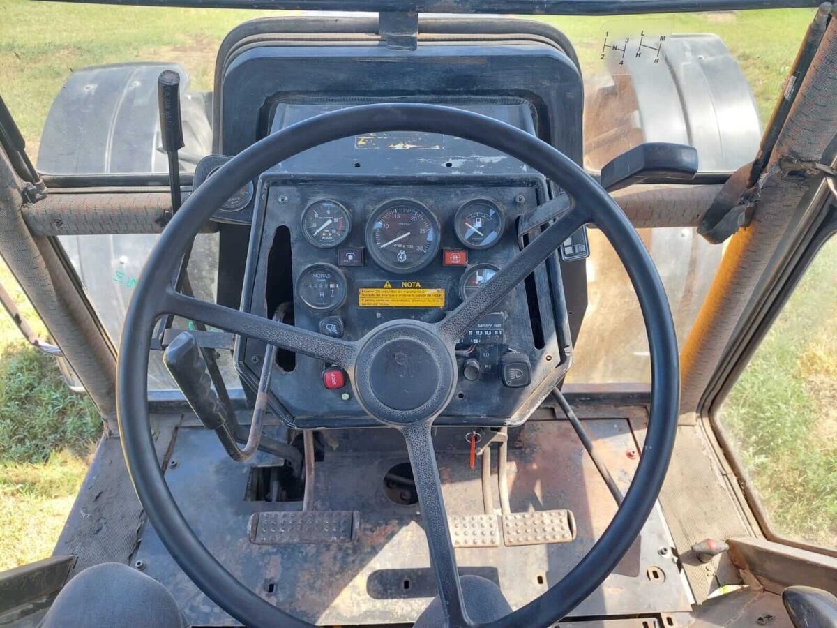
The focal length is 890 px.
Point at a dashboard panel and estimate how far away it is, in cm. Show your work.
Location: (373, 213)
Edge pixels: (367, 49), (440, 423)
Size in the image = √((440 − 367)² + (423 − 49)²) = 381 px
True size ≈ 42.3 cm
Distance from the camera = focal length × true size / size in the image = 890 × 42.3 / 381 = 98.8 cm
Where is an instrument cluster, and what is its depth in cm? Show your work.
Location: (396, 243)
Edge pixels: (300, 273), (505, 229)
Size in the image = √((505 − 300)² + (273 − 229)²) = 210 px
True size ≈ 22.6 cm
Distance from the camera = focal length × true size / size in the image = 890 × 22.6 / 210 = 95.8 cm
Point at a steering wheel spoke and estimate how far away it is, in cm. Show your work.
Location: (263, 330)
Edge pixels: (166, 300), (353, 356)
Size in the image = √((353 − 166)² + (356 − 300)²) = 195 px
True size ≈ 18.1 cm
Distance from the camera = focal length × true size / size in the image = 890 × 18.1 / 195 = 82.6 cm
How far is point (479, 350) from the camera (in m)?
0.968
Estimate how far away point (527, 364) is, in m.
0.949
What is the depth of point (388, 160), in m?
1.000
